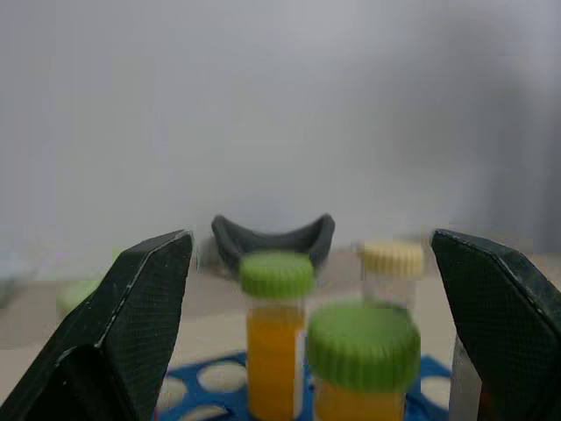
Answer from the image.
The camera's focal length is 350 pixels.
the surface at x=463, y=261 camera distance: 0.08 m
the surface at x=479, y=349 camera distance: 0.08 m
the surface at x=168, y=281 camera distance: 0.08 m
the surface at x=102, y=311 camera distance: 0.06 m
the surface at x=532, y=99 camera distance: 0.83 m
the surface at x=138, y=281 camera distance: 0.07 m
